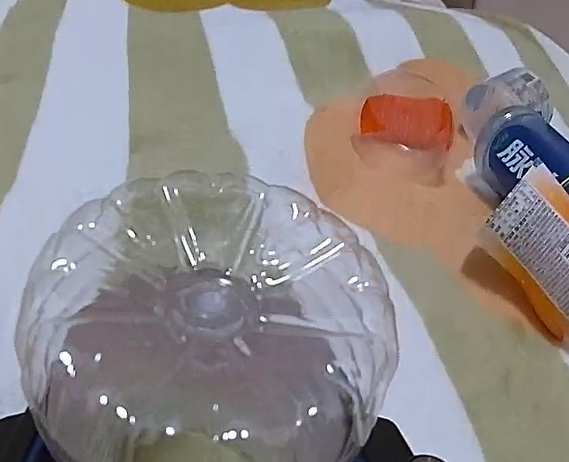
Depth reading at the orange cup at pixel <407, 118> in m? 0.345 metres, roughly.
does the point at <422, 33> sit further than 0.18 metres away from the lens Yes.
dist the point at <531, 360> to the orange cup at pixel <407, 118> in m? My estimate is 0.201 metres.
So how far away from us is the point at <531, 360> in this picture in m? The point at <531, 360> sits about 0.207 metres away.
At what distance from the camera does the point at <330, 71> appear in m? It's about 0.401 metres away.
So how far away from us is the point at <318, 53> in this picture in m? Estimated at 0.414 metres.
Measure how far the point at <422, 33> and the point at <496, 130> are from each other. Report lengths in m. My estimate is 0.206 metres.
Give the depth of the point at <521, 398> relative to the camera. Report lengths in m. Roughly 0.191 metres.
